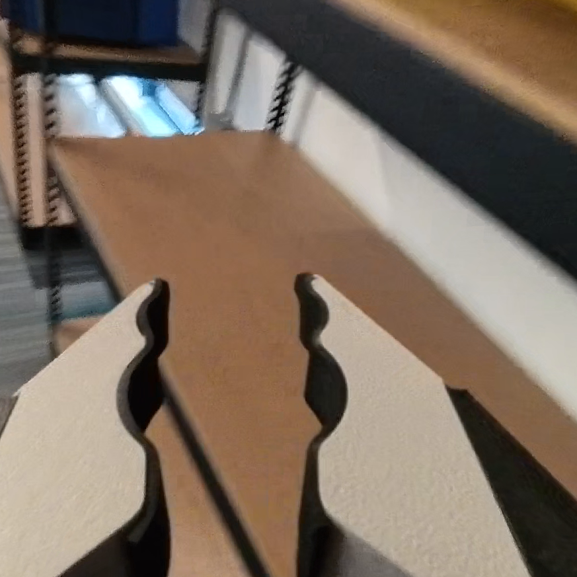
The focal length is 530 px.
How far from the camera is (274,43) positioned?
1.421 feet

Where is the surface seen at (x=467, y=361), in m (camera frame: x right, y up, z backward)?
(0.305, -0.133, -0.958)

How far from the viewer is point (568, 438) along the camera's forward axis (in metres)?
0.882

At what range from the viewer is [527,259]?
978 mm

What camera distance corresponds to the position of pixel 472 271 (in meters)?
1.076

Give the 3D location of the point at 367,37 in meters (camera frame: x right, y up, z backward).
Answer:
(0.046, 0.155, -0.352)

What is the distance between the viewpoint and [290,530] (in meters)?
0.613

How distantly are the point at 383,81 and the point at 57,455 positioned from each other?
324 millimetres

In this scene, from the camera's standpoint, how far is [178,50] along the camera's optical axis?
1.777m

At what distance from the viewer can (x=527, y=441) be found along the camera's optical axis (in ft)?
2.790

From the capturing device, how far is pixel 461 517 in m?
0.072

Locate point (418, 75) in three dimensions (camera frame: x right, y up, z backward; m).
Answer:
(0.071, 0.120, -0.325)

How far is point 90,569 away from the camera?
2.42 inches
